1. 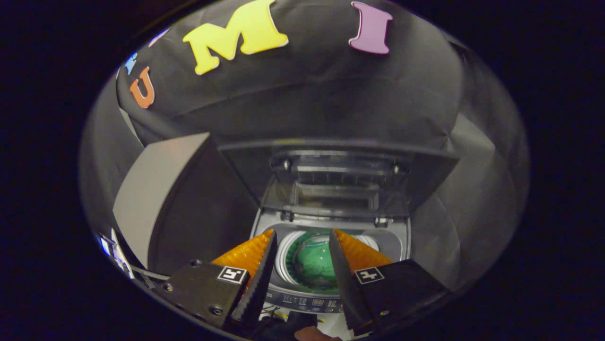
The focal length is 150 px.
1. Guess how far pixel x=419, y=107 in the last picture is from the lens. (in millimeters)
Close to 368 millimetres.
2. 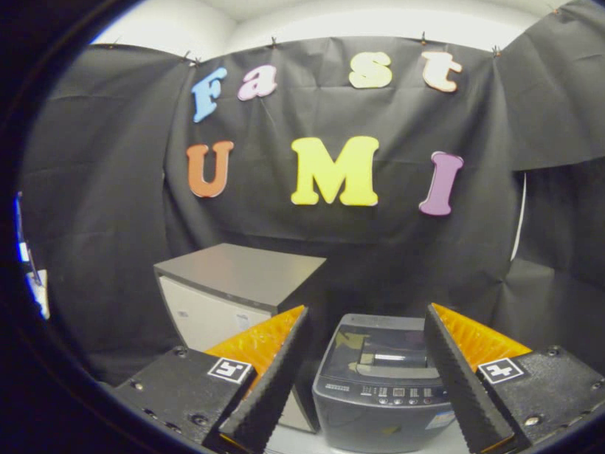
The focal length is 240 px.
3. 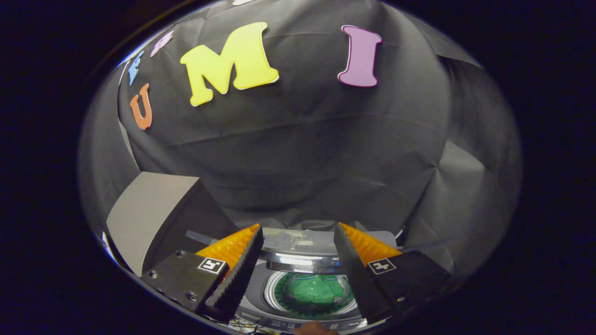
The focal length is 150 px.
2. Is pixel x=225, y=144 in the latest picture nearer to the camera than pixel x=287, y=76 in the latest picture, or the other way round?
Pixel x=287, y=76 in the latest picture is closer to the camera.
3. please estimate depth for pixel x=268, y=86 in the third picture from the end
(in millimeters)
I'd say 409 millimetres.
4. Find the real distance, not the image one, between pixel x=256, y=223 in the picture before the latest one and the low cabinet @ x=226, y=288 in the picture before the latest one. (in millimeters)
Around 606 millimetres.
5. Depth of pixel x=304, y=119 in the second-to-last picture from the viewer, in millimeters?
Approximately 848 millimetres.
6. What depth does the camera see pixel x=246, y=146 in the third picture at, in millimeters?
Close to 516 millimetres.
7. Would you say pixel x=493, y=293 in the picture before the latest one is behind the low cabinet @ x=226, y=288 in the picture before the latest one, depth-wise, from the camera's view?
yes
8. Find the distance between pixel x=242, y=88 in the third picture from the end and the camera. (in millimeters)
Somewhere near 405 millimetres.
